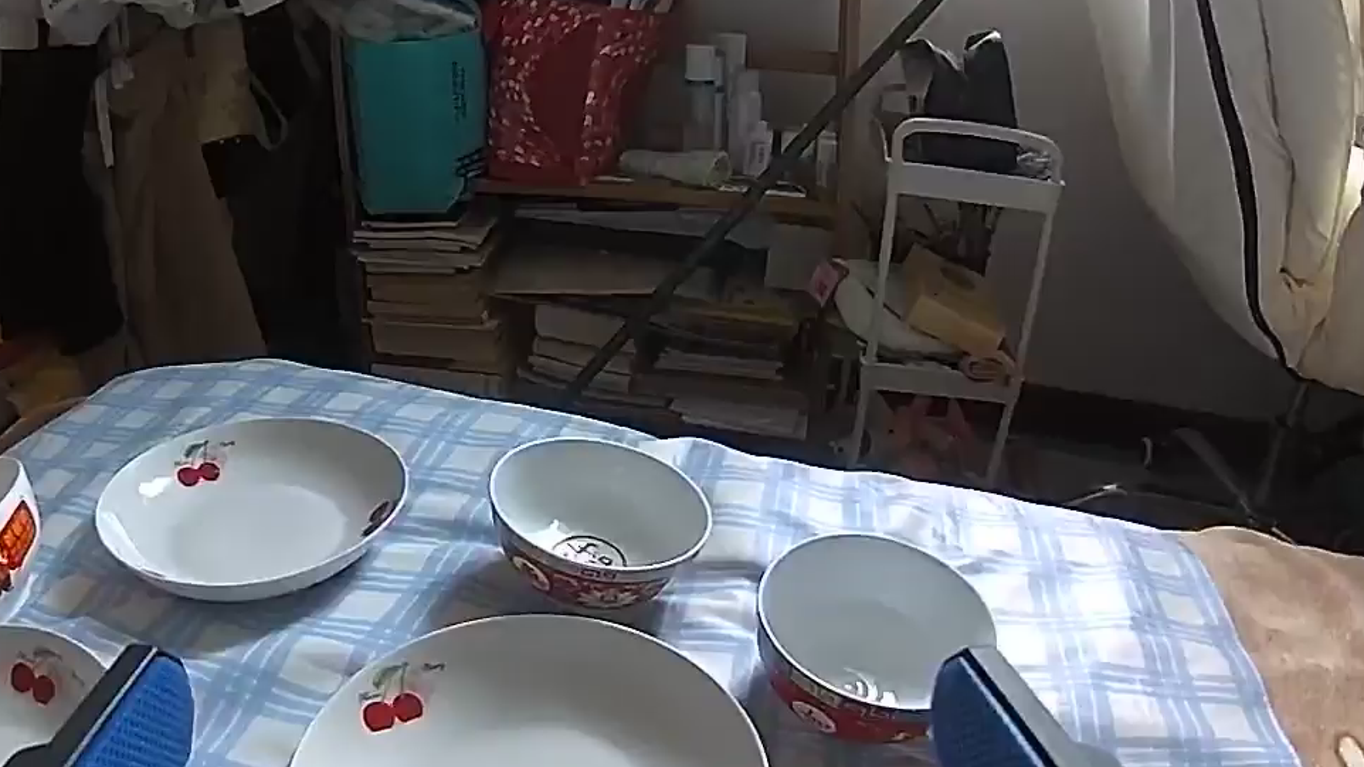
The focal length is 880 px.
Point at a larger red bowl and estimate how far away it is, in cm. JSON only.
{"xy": [599, 525], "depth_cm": 48.1}
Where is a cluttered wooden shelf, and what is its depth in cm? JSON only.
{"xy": [610, 142], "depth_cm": 111.5}
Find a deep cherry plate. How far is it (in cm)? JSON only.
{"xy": [251, 508], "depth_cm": 51.1}
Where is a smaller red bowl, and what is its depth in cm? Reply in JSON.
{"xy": [872, 634], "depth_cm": 39.0}
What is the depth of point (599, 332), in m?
1.20
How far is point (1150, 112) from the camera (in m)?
0.70
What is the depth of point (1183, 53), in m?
0.59
